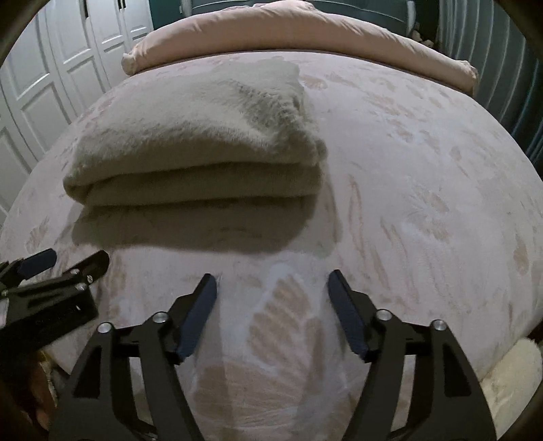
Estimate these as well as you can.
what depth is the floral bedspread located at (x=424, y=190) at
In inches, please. About 6.4 in.
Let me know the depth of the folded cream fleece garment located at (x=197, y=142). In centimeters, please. That's 11.6 cm.
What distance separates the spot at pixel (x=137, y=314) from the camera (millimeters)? Around 110 mm.
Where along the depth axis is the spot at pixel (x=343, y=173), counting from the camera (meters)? Maybe 0.172 m.
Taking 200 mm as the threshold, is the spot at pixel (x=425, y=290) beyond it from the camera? no
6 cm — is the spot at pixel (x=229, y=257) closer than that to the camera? no
